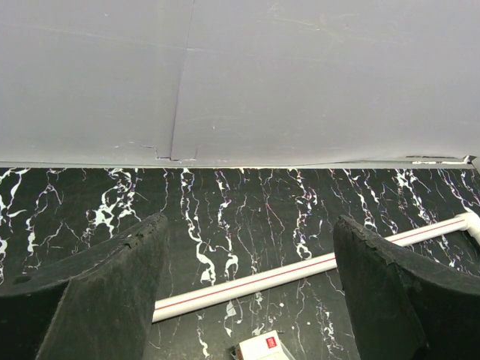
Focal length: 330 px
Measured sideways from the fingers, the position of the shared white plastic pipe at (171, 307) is 109 millimeters to the left.
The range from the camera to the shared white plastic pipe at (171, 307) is 431 millimeters.
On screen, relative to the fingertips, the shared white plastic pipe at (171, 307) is lower.
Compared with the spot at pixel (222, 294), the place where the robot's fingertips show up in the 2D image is higher.
